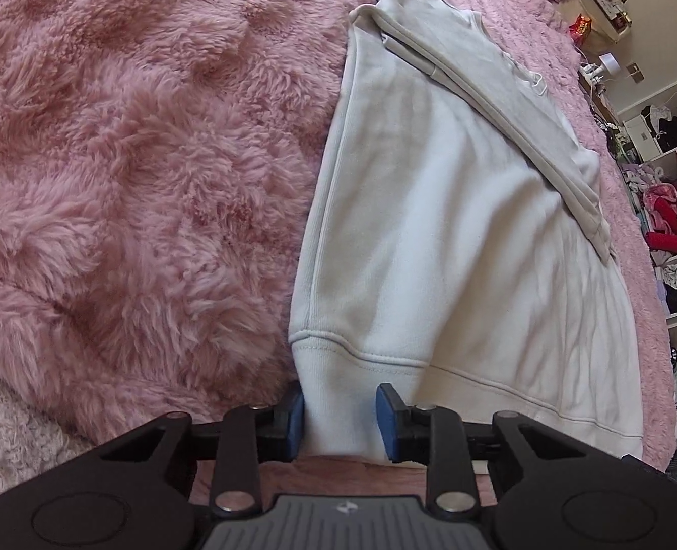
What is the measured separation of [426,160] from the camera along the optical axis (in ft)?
0.790

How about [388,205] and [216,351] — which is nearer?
[216,351]

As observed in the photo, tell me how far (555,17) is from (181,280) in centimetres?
193.0

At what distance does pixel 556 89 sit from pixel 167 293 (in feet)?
3.023

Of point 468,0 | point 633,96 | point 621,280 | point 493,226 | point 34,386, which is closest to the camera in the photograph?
point 34,386

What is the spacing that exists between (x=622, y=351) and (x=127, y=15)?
57.0 centimetres

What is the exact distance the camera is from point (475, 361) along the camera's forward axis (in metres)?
0.212

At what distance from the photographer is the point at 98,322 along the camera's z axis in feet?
0.352

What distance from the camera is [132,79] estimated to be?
0.466 feet

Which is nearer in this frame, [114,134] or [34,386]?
[34,386]

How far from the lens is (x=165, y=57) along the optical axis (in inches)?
6.15

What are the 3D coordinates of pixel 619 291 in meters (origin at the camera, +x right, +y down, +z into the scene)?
(0.388, 0.015, 0.415)

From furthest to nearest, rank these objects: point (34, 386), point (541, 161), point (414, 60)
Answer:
1. point (541, 161)
2. point (414, 60)
3. point (34, 386)

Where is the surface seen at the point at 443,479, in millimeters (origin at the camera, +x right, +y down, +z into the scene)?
(20, 39, 63)

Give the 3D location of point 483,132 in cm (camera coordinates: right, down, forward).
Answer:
(13.4, -13.6, 31.7)

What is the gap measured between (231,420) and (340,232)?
0.351 ft

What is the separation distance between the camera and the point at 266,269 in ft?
0.506

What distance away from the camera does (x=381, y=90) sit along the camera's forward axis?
0.776 ft

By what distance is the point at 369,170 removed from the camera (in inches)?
8.01

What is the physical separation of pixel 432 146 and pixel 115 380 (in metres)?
0.239

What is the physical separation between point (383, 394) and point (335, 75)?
0.198 m

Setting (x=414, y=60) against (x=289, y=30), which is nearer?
(x=289, y=30)

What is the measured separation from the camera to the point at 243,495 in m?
0.058
